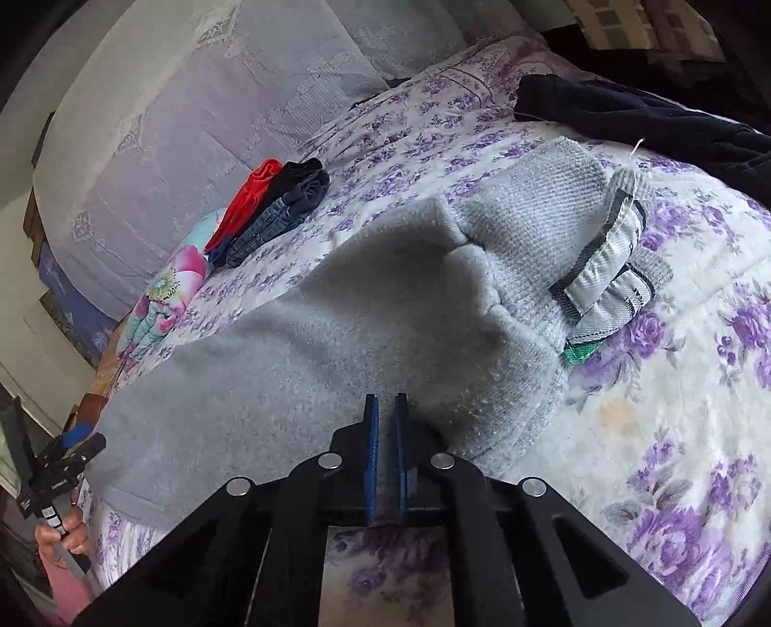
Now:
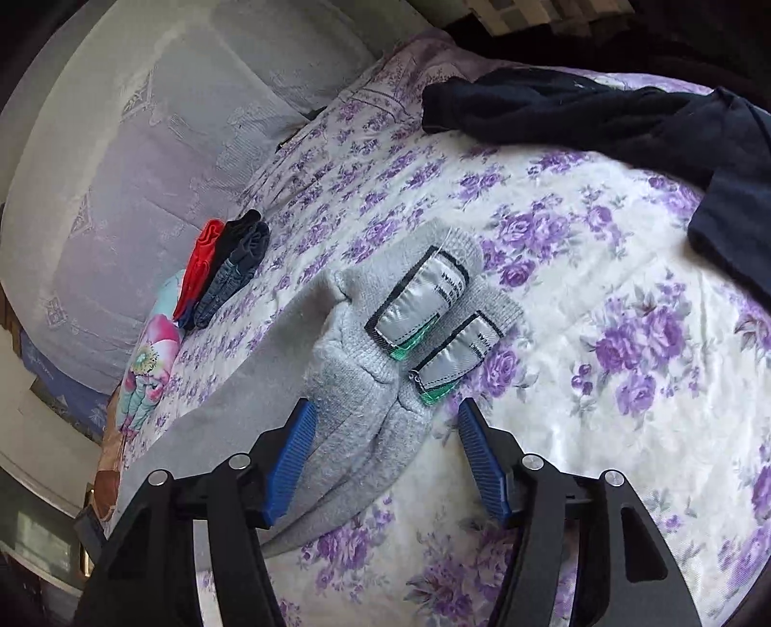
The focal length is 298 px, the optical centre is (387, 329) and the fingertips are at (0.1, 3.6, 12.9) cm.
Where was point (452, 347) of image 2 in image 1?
[603, 300]
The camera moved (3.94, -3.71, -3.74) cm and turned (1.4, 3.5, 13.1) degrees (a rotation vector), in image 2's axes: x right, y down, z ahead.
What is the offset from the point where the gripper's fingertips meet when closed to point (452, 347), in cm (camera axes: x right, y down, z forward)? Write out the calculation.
Match in image 1: (603, 300)
Lens distortion: too large to triangulate
Estimated depth ≈ 12.8 cm
Right of the camera = (x - centre x) · depth / focal length = (452 - 387) · 12.8 / 298 = 2.8 cm
Down from the camera = (y - centre y) · depth / focal length = (347 - 329) · 12.8 / 298 = 0.8 cm
Offset = (right, down, depth) - fingertips = (2.8, 0.8, 12.8) - (0.1, 3.6, 12.9) = (2.7, -2.8, -0.1) cm
If I closed now, would that point be between the fingertips? no
